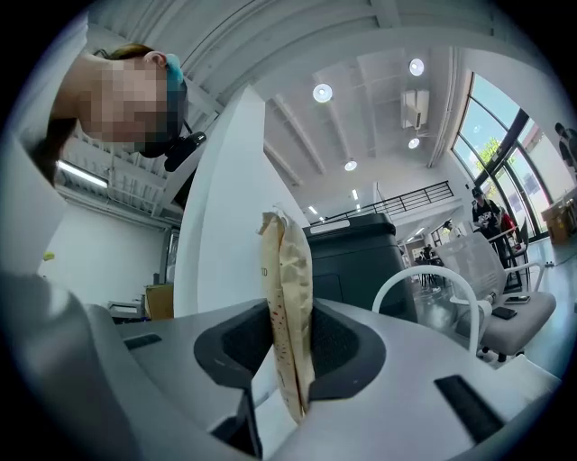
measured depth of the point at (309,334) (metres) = 0.08
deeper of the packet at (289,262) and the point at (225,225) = point at (225,225)
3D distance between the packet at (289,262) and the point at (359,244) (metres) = 0.44
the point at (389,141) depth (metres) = 4.11
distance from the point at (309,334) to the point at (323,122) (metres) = 5.48
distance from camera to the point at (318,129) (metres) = 4.12
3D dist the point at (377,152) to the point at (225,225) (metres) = 6.62
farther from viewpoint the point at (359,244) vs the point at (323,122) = point at (323,122)
